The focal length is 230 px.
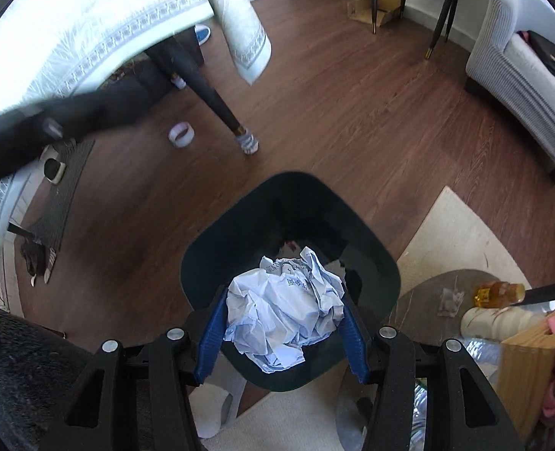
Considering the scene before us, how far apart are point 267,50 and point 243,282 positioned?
1.170ft

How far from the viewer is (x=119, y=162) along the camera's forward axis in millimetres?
752

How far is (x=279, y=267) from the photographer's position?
0.112 meters

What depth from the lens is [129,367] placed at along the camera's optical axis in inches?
2.35

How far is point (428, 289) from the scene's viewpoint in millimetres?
347

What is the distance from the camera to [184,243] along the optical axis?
23.50 inches

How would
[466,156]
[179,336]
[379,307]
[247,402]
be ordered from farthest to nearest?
[466,156] → [247,402] → [379,307] → [179,336]

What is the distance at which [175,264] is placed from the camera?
0.584m

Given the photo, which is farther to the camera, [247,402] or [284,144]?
[284,144]

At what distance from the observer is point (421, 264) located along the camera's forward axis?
1.570 ft

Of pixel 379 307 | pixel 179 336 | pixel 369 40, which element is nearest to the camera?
pixel 179 336

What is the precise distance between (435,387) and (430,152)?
0.700 m

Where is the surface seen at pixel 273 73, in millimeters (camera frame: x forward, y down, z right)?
(748, -574, -19)

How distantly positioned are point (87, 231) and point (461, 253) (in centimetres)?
123.9

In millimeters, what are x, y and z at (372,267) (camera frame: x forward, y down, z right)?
(308, 59, 134)

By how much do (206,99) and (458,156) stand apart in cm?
72.7

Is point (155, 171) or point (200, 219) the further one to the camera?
point (155, 171)

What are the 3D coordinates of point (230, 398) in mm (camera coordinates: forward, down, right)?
(412, 387, -108)

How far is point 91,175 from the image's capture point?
0.774 m

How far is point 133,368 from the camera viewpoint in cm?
6.0

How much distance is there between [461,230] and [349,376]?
1.533ft

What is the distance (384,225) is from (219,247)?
39.4 centimetres
